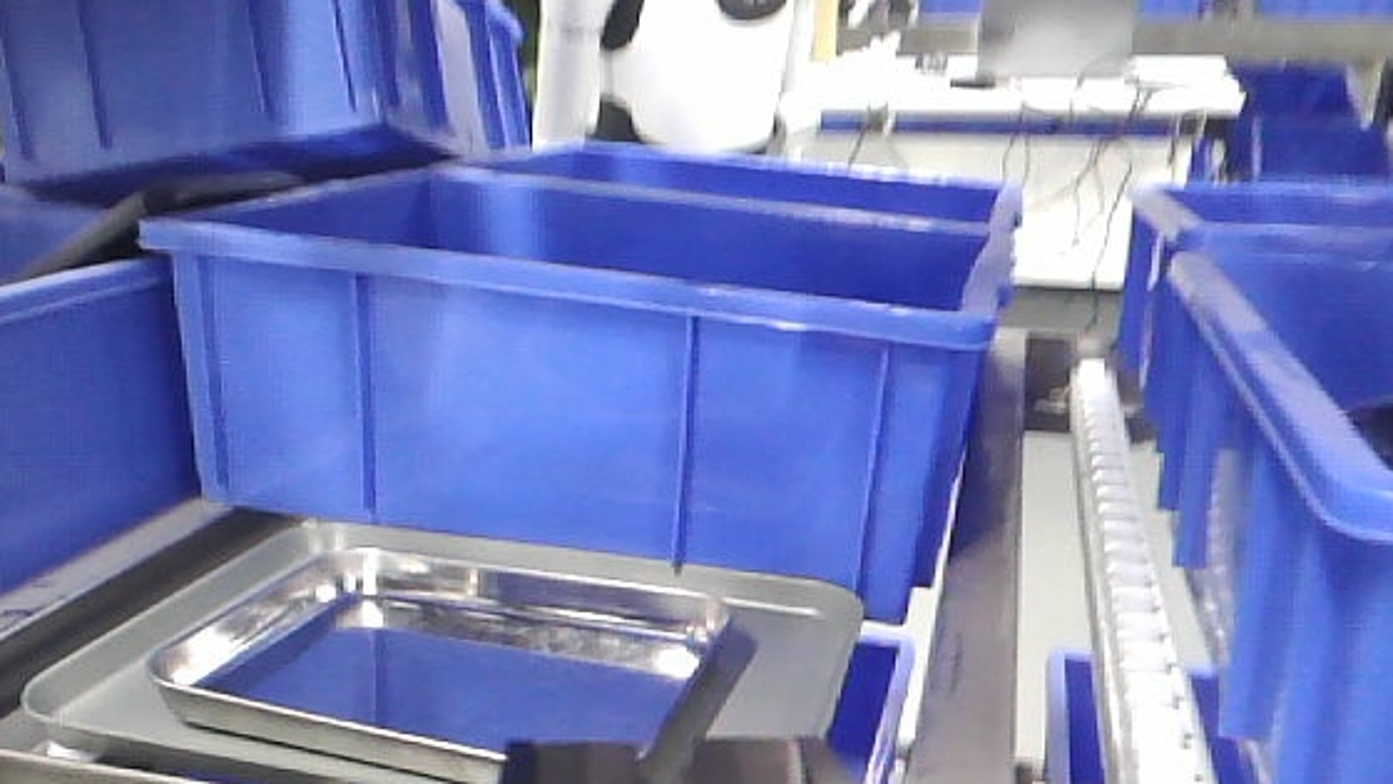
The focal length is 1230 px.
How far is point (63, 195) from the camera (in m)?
0.94
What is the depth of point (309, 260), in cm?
66.3
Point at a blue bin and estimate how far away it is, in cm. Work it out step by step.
Location: (444, 349)
Opposite edges: (179, 288), (963, 428)
Size in the image = √((963 − 179)² + (428 − 288)²) = 796 px
Real size ≈ 44.0 cm
Depth = focal length × real size / size in the image = 1230 × 44.0 / 796 = 68.0 cm
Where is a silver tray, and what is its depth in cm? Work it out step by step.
Location: (610, 648)
Opposite edges: (184, 634), (680, 701)
Size in the image = √((680 − 184)² + (701 − 634)²) = 501 px
Real size ≈ 23.5 cm
Depth = focal length × real size / size in the image = 1230 × 23.5 / 501 = 57.7 cm
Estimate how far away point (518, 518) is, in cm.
69.3
